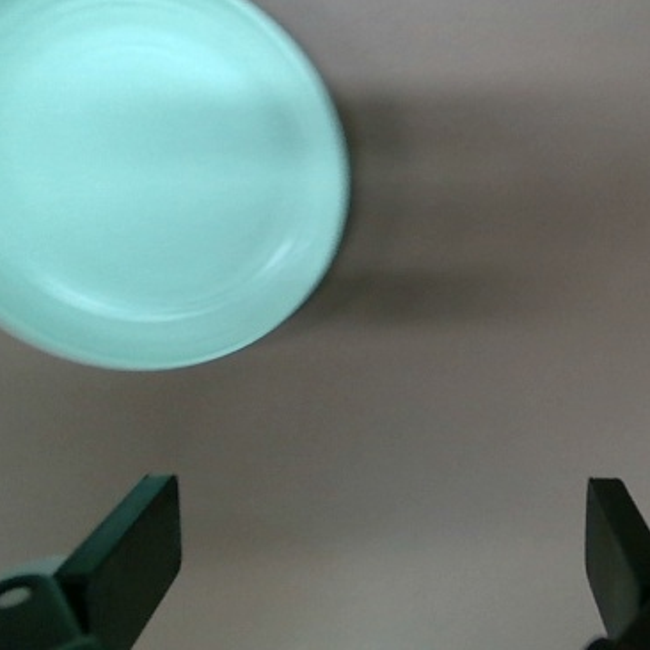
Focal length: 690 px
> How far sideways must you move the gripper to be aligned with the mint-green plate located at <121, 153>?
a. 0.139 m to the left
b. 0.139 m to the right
a. 0.139 m to the left
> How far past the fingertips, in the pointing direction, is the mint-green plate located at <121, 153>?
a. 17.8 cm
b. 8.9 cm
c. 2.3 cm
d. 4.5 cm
a. 17.8 cm
